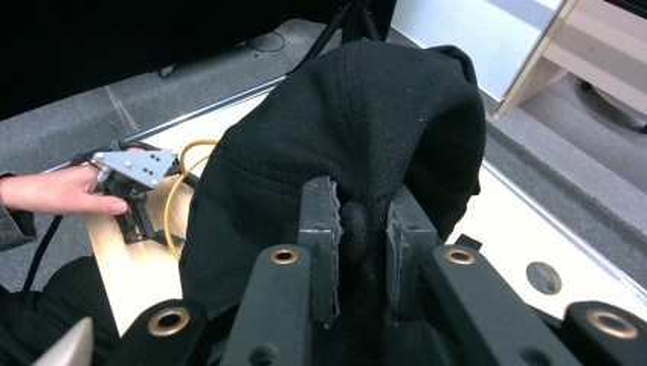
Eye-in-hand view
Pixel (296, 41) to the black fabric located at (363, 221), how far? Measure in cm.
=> Roughly 195.9 centimetres
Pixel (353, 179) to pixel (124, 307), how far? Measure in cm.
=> Roughly 43.9 centimetres
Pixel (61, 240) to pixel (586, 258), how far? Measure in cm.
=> Roughly 144.8 centimetres
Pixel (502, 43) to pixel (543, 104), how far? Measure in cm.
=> Roughly 46.2 centimetres
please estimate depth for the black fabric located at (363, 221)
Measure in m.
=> Roughly 0.092 metres
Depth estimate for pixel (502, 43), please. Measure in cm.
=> Roughly 138.5 centimetres
